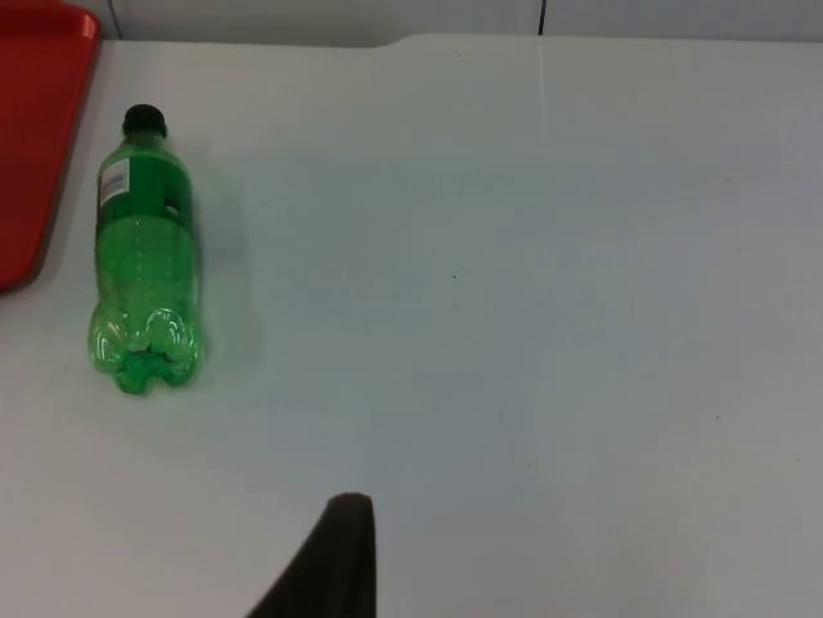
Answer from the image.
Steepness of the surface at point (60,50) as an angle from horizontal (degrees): 2
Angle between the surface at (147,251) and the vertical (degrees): 69
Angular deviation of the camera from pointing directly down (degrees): 41
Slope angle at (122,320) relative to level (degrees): 24
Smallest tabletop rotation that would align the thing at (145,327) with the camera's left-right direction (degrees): 81
